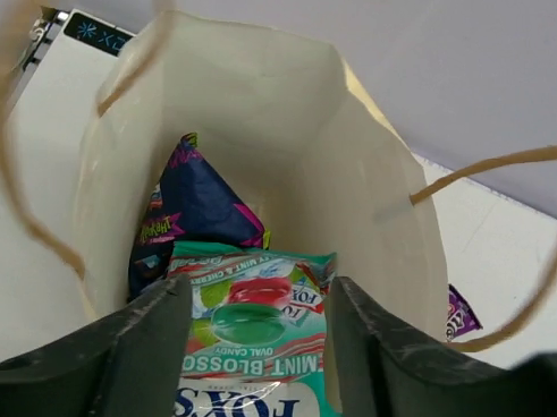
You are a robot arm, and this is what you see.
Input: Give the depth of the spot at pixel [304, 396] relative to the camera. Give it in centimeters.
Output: About 24 centimeters.
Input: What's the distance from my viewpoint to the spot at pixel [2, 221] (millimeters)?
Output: About 413 millimeters.
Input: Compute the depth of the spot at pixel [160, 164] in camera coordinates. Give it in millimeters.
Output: About 327 millimeters.
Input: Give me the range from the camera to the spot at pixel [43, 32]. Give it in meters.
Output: About 0.51 meters.
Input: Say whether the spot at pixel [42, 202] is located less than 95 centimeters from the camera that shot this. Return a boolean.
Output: True
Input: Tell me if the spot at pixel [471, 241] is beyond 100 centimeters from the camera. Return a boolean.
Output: False
